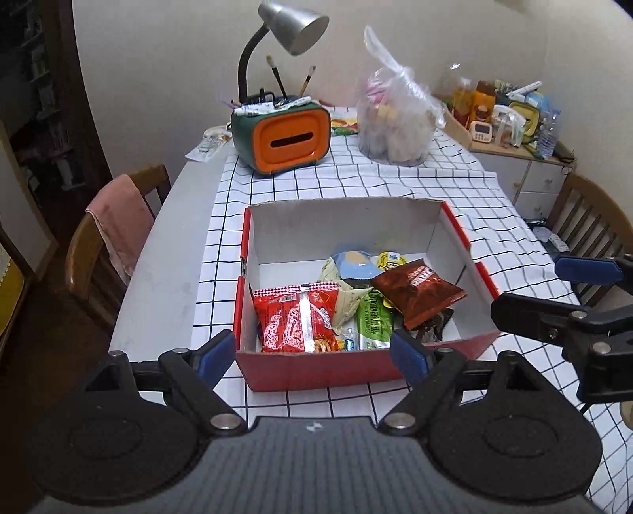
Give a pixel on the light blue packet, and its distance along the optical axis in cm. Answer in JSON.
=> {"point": [353, 262], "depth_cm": 39.8}
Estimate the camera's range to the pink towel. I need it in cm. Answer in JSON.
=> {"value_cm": 57.7}
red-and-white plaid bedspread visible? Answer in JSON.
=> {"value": false}
